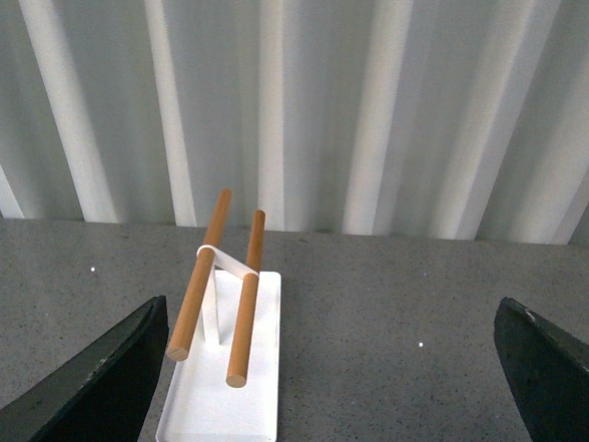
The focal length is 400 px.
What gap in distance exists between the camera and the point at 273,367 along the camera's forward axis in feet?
1.415

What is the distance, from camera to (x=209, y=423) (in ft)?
1.219

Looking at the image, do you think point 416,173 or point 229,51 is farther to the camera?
point 416,173

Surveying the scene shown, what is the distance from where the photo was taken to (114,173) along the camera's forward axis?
64.3 centimetres

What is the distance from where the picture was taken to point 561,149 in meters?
0.607

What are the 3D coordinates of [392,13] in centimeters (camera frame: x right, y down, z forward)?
(12.1, -25.8, 50.1)

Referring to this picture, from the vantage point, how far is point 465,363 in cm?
45.0

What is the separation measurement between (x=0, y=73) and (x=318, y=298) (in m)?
0.553

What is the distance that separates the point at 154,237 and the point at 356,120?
0.367m

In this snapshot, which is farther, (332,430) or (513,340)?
(332,430)

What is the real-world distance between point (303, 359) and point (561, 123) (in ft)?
1.682

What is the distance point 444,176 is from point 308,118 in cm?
24.7

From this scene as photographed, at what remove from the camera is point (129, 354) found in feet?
0.255

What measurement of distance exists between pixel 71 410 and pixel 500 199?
0.743m

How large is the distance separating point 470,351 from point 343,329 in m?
0.151

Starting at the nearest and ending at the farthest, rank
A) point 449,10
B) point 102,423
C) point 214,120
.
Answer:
point 102,423, point 449,10, point 214,120

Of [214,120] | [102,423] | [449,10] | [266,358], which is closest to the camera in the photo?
[102,423]

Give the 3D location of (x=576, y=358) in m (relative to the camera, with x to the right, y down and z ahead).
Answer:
(0.054, 0.026, 0.076)

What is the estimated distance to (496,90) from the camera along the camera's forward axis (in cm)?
55.0

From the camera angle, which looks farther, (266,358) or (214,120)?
(214,120)

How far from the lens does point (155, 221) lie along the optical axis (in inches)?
28.99

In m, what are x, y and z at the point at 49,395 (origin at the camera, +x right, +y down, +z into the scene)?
(-0.040, 0.029, 0.064)

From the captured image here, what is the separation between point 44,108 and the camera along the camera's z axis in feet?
1.985
